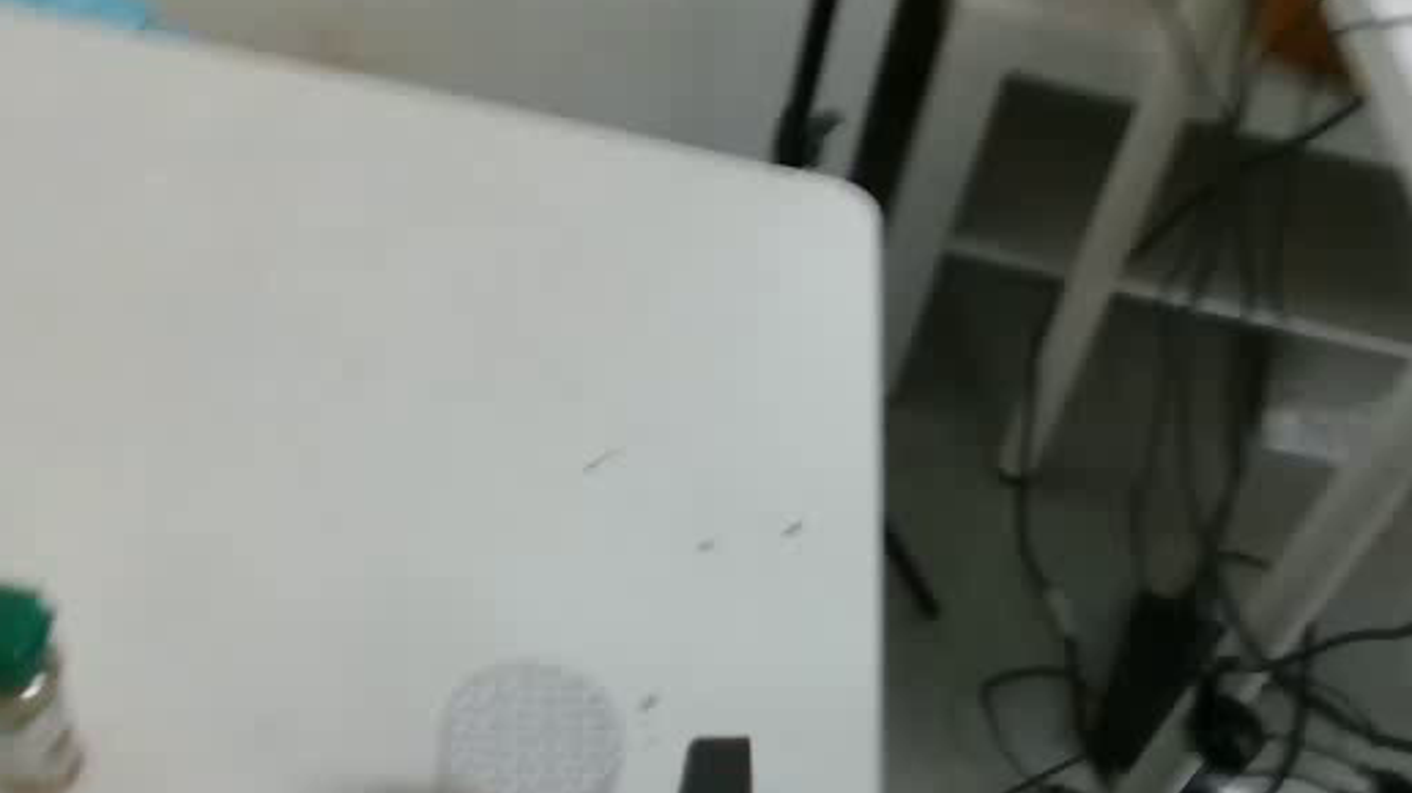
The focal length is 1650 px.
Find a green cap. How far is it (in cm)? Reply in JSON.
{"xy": [9, 619], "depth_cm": 57.7}
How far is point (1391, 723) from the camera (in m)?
1.637
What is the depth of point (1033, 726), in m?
1.520
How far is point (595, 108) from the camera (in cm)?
115.8
